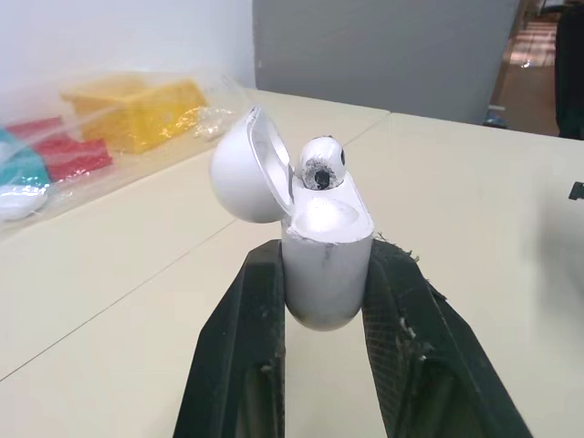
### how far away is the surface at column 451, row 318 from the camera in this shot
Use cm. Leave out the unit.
6.5

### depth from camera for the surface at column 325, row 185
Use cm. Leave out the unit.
8.1

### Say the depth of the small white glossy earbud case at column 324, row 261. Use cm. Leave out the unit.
7.2

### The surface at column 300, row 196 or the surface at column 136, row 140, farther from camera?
surface at column 136, row 140

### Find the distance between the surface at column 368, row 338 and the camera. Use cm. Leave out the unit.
8.0

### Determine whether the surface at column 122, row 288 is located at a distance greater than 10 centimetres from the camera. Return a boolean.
true

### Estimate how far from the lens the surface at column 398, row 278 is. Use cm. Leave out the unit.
7.0

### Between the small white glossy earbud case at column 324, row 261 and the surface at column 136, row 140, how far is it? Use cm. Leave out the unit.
46.9

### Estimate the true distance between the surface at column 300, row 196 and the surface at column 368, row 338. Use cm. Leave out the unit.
3.5

